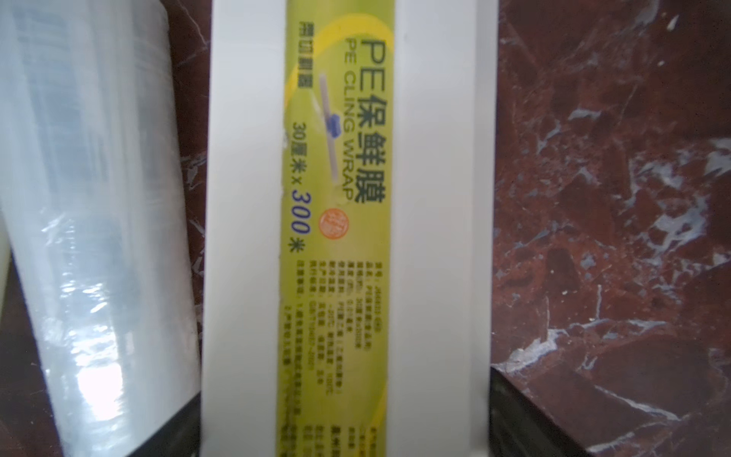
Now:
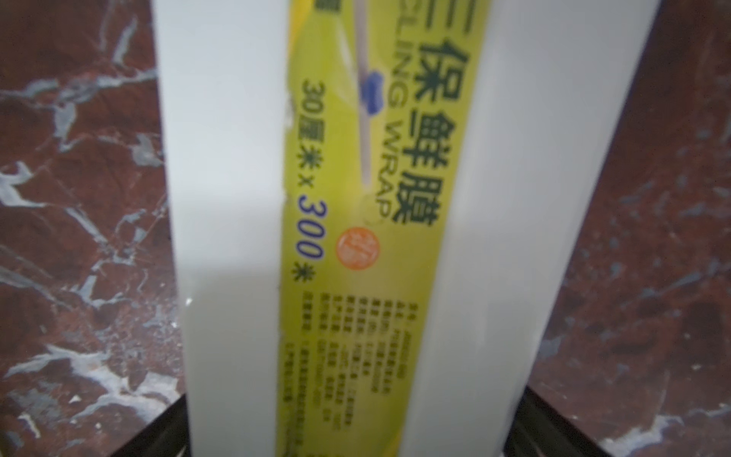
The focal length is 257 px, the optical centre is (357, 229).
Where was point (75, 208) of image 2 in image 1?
[194, 219]
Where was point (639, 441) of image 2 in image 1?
[541, 349]
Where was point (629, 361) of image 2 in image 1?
[519, 291]
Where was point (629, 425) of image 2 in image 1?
[531, 337]
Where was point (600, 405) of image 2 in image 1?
[508, 323]
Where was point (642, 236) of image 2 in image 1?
[506, 211]
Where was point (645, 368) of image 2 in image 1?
[531, 295]
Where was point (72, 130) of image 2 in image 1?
[195, 179]
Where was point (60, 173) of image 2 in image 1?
[187, 201]
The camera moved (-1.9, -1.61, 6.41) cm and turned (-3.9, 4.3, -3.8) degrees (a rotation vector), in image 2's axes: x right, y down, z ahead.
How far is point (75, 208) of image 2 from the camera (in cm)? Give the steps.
Same point in image 1: (194, 219)
Lens distortion: small
Without the rotation = (194, 219) rotated by (3.9, -4.3, 3.8) degrees = (166, 188)
Parallax in x = 166 − 75 = 91 px
Pixels from centre = 166 − 357 = -191 px
Depth = (focal length × move right − pixels from centre × move ahead) ÷ parallax = (257 × (-1.9) − (-191) × 6.41) ÷ 91 = (-488.3 − (-1224.31)) ÷ 91 = 736.01 ÷ 91 = 8.1 cm
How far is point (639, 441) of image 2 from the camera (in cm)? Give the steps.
Same point in image 1: (541, 349)
Lens distortion: small, but non-square pixels can throw off triangulation
Estimated depth ≈ 10.4 cm
